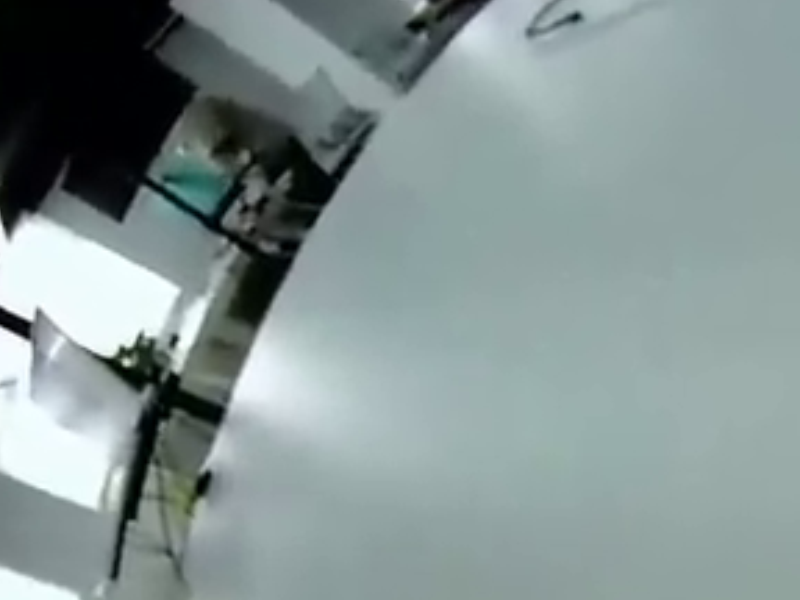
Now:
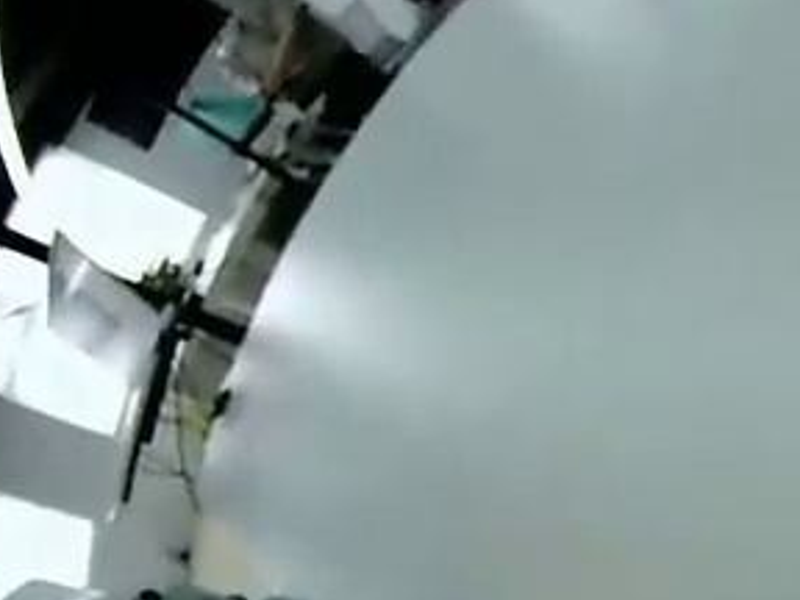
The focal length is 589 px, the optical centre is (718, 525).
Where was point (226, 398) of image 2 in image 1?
[208, 478]
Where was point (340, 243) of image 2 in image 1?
[310, 320]
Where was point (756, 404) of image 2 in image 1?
[682, 479]
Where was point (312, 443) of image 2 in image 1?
[292, 520]
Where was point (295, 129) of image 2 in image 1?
[264, 203]
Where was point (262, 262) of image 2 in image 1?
[237, 339]
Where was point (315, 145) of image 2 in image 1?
[283, 220]
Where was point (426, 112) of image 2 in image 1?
[388, 190]
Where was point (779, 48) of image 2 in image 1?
[704, 124]
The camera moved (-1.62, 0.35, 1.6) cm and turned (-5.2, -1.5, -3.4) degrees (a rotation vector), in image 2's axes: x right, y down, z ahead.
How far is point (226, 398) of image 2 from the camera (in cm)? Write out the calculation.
In image 1: (208, 478)
Lens distortion: too large to triangulate
Estimated depth ~ 51.1 cm
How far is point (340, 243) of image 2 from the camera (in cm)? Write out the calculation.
In image 1: (310, 320)
Lens distortion: too large to triangulate
Estimated depth ~ 41.5 cm
